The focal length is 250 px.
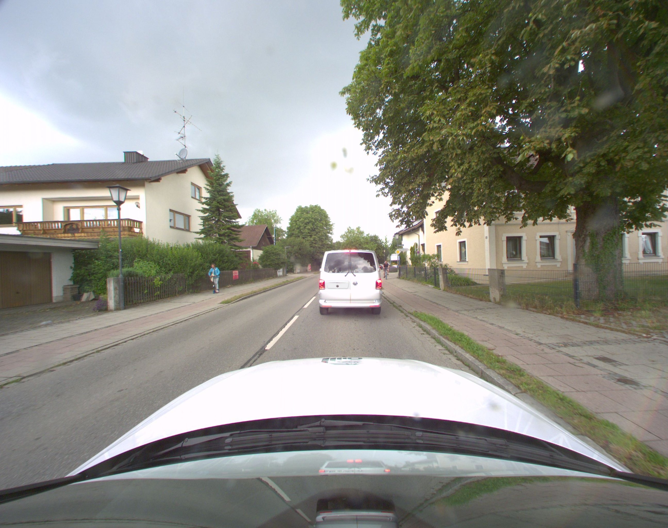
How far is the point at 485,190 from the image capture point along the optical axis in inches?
223

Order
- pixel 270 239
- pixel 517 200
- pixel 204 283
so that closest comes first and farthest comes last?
1. pixel 517 200
2. pixel 204 283
3. pixel 270 239

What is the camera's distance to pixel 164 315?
7.86m

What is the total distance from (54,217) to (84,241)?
6.55 meters

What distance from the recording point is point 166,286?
36.6 ft

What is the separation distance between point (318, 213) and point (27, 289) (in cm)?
4719

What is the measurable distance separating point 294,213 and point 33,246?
46823 mm

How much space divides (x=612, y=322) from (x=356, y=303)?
5.25 meters

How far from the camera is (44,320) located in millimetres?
7389

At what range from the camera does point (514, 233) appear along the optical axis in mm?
14246

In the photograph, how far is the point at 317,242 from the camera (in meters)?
51.8

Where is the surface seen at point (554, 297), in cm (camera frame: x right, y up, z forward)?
(595, -95, 689)

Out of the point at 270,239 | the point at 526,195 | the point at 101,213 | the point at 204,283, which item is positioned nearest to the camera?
the point at 526,195

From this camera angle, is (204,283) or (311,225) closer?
(204,283)

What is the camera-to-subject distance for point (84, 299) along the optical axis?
11.6 m

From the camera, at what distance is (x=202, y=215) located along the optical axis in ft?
71.9

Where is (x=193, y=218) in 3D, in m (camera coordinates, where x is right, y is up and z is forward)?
(-11.95, 3.57, 20.58)

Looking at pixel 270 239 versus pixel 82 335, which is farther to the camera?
pixel 270 239

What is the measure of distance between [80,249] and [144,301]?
619 cm

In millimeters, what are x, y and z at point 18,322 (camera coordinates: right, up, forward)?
(-9187, -1706, 7164)

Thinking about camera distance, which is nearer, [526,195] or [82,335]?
[82,335]

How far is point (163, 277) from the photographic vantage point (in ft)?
35.4

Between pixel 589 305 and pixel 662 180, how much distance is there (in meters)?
2.80
